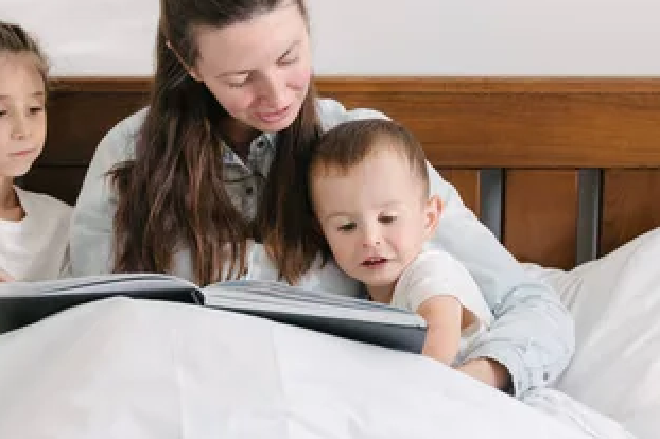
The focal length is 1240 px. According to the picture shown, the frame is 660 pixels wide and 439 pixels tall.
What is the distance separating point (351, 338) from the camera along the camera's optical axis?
130 centimetres

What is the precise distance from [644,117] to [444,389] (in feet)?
2.54

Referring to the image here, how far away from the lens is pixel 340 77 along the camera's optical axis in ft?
6.18

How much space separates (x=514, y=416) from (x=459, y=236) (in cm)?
46

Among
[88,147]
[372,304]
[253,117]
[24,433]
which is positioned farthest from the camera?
[88,147]

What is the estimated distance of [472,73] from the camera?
1964mm

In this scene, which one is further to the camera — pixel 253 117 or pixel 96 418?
pixel 253 117

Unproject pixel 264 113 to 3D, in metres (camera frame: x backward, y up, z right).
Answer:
(-1.52, 0.13, -0.08)

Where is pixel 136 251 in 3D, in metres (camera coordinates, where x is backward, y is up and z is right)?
(-1.63, -0.04, -0.26)

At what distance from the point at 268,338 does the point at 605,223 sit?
2.74 feet

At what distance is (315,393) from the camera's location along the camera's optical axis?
119 cm

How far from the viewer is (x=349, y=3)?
1.94m

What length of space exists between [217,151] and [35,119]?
280 mm

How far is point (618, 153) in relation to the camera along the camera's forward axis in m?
1.88

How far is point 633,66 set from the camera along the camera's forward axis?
77.7 inches

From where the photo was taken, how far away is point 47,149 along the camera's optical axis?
1858 millimetres

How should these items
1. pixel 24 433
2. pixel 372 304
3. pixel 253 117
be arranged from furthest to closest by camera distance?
pixel 253 117
pixel 372 304
pixel 24 433

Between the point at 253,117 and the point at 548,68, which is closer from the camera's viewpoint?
the point at 253,117

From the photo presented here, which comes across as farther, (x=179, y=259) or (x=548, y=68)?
(x=548, y=68)

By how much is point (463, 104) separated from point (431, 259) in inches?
14.2

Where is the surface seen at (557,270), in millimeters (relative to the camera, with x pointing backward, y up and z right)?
(-1887, -75, 337)

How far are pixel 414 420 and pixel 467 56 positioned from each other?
89cm

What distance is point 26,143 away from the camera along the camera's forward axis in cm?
170
